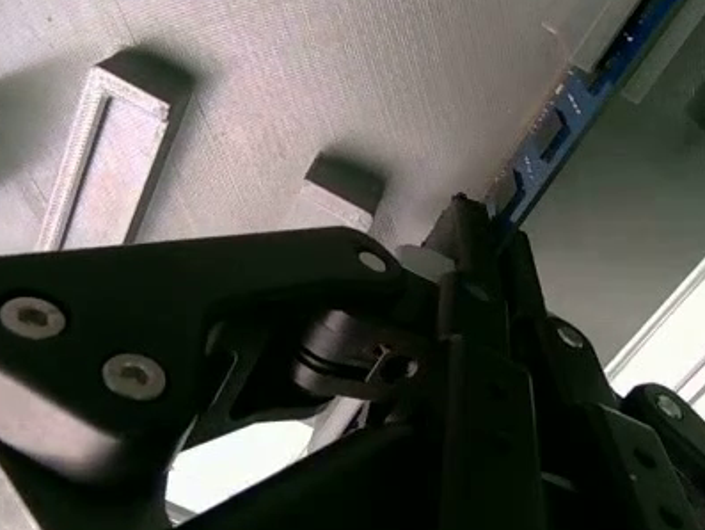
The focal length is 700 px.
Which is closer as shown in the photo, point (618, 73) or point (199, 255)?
point (199, 255)

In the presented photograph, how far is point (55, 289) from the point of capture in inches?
3.19

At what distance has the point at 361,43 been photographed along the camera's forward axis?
148mm

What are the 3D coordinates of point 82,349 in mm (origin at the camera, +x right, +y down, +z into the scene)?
(-28, 9, 75)

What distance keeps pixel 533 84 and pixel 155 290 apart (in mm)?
94

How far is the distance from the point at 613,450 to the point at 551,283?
0.084m

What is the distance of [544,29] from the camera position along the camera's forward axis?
0.461 ft

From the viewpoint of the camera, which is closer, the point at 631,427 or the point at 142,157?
the point at 631,427

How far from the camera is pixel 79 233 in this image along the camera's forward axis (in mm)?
170

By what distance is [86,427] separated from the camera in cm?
6.8

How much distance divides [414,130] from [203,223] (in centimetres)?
5.6

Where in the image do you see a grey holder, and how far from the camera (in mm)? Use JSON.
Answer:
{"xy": [132, 136], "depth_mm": 155}

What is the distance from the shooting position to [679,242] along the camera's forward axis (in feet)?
0.516

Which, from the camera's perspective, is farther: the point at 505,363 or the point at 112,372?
the point at 505,363

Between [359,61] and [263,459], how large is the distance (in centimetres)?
12.8

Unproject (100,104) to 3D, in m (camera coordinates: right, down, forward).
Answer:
(-0.051, -0.033, 0.151)

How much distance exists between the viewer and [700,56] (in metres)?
0.137

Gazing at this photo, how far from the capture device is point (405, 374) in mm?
108
